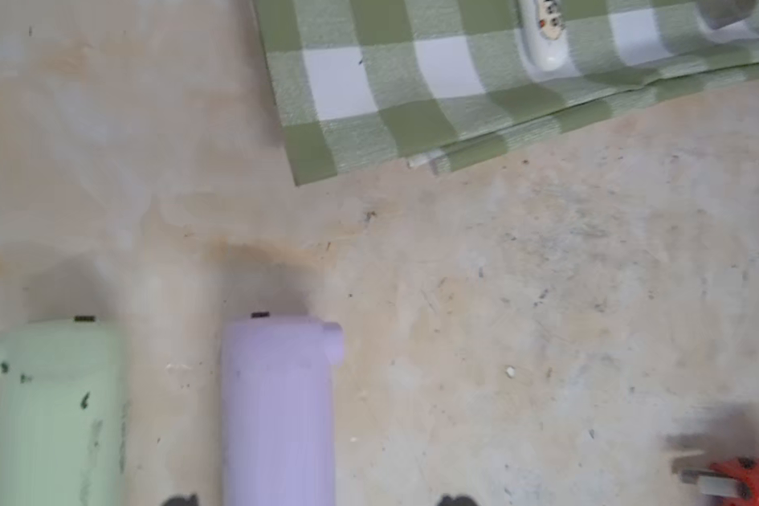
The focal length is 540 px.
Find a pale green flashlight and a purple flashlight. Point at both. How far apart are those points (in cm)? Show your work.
Pale green flashlight: pixel (53, 464), depth ~ 14.9 cm
Purple flashlight: pixel (277, 448), depth ~ 16.4 cm
Offset in the image plane ~ 6.1 cm
Depth offset = 16.4 - 14.9 = 1.5 cm
Straight-line distance = sqrt(offset in the image plane**2 + depth offset**2) = sqrt(6.1**2 + 1.5**2) = 6.3 cm
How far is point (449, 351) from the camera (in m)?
0.210
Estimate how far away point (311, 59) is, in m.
0.191
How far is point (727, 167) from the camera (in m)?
0.247
